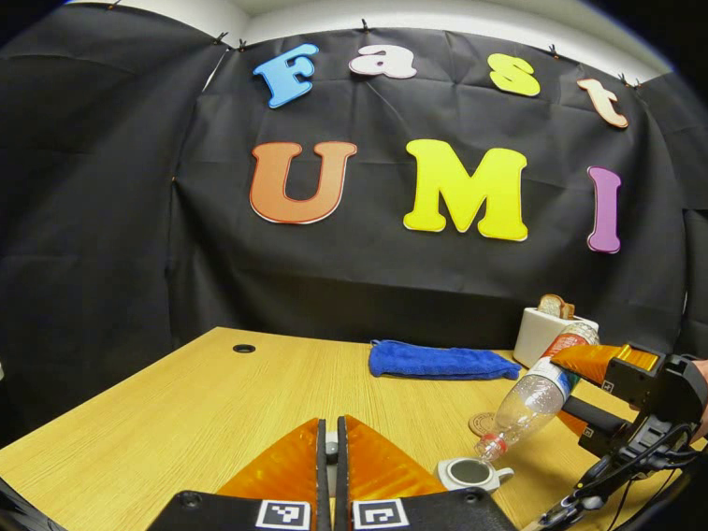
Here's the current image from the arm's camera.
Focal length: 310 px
Q: Is point 467,255 less than 170 cm from the camera?
Options: Yes | No
A: Yes
Q: From this vantage point, how far off is point 153,109?
Options: 100.7 cm | 65.0 cm
A: 65.0 cm
Q: Point 154,105 — depth?
Options: 130.9 cm | 64.8 cm | 32.1 cm
A: 64.8 cm
Q: Depth of point 429,394 from the viewer?
Options: 32.7 cm | 46.7 cm
A: 46.7 cm
